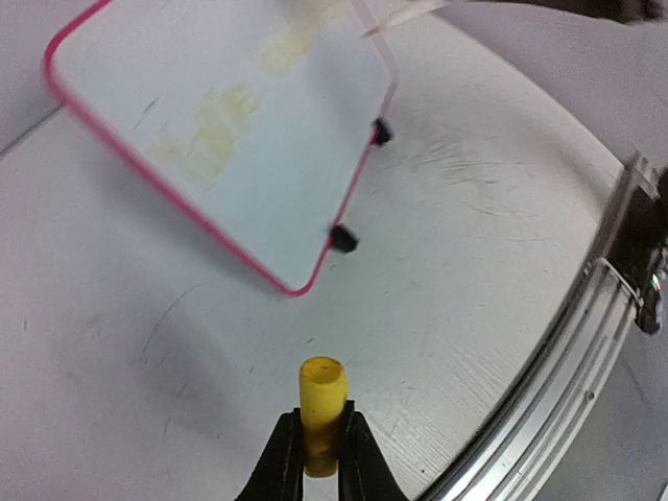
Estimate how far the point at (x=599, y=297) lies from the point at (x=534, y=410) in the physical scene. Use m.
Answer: 0.178 m.
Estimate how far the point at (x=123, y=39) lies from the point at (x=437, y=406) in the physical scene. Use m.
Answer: 0.391 m.
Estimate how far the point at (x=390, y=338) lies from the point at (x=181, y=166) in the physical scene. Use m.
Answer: 0.244 m.
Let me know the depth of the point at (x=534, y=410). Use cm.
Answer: 29.9 cm.
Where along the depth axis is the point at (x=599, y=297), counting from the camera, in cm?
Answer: 35.7 cm.
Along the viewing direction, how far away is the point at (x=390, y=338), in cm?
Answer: 33.4 cm.
